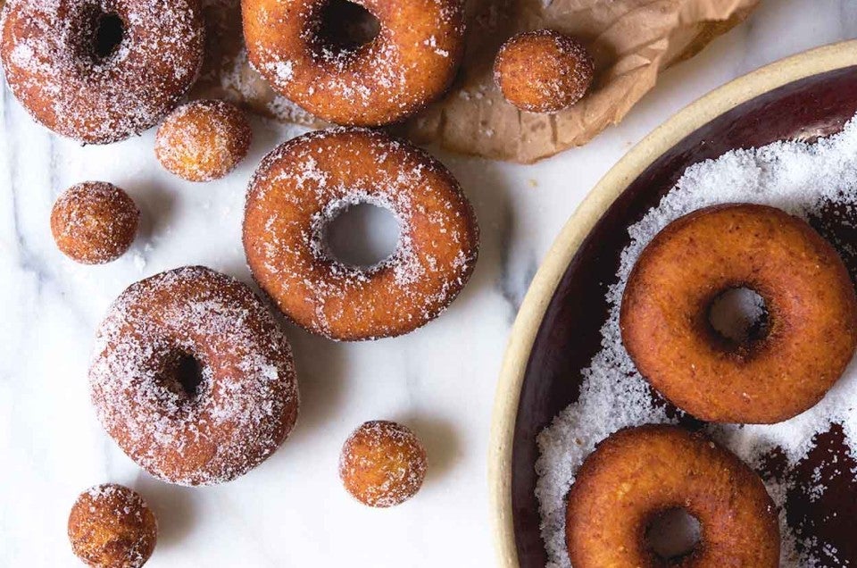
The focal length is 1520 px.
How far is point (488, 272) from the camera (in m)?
0.574
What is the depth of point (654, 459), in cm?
52.3
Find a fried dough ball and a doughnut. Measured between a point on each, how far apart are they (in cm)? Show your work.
Fried dough ball: pixel (543, 71), depth ≈ 52.9 cm
Doughnut: pixel (329, 193), depth ≈ 54.6 cm
Difference in the image plane ≈ 8.6 cm
Depth difference = 54.6 - 52.9 = 1.7 cm
Distance = √(difference in the image plane² + depth difference²) = √(8.6² + 1.7²) = 8.8 cm
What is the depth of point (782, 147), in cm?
53.6
